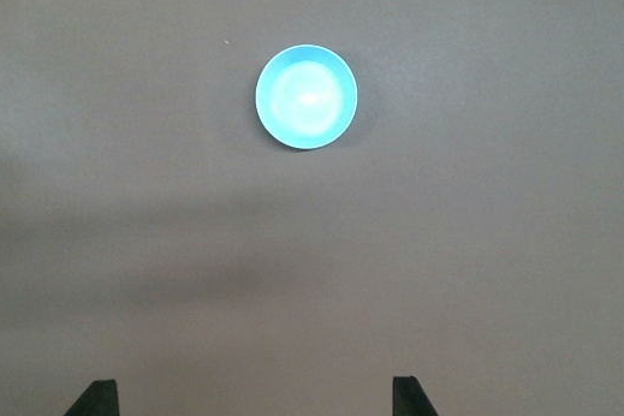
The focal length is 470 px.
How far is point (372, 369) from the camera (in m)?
0.650
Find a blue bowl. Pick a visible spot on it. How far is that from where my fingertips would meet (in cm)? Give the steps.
Where the fingertips would meet: at (256, 385), depth: about 16.4 cm
Blue bowl: at (305, 96), depth: about 58.8 cm
Ahead = object depth - fingertip depth = 58.8 - 16.4 = 42.4 cm
Right of the fingertips: about 3.5 cm
Down from the fingertips: about -21.0 cm
Distance = sqrt(ahead^2 + right^2 + down^2) = sqrt(42.4^2 + 3.5^2 + (-21.0)^2) = 47.4 cm
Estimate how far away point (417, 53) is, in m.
0.573
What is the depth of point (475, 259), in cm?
61.6
